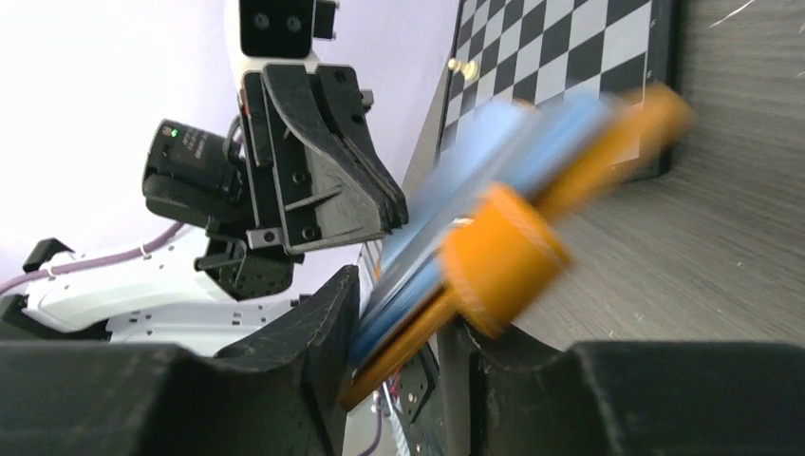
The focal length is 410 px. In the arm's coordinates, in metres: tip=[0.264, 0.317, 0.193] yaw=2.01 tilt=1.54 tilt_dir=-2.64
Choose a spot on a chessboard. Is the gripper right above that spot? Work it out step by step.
Chessboard: at (552, 47)
Going straight down, the gripper lands at: (708, 347)
Gap right in the image: about -0.001 m
Gap up in the image: about 0.258 m
Image right, in the arm's axes = (cos(yaw), sin(yaw)) = (cos(2.01), sin(2.01)) = (-0.425, 0.905)
Image up, in the arm's axes = (-sin(yaw), cos(yaw)) = (-0.905, -0.425)
Move = gap right * image right + gap up * image up = -0.001 * (-0.425, 0.905) + 0.258 * (-0.905, -0.425) = (-0.233, -0.111) m
Target = tip + move = (0.264, 0.317) + (-0.233, -0.111) = (0.031, 0.206) m
Length of the move = sqrt((-0.233)^2 + (-0.111)^2) = 0.258 m
Lined up (within 0.02 m)? 0.258 >= 0.02, so no
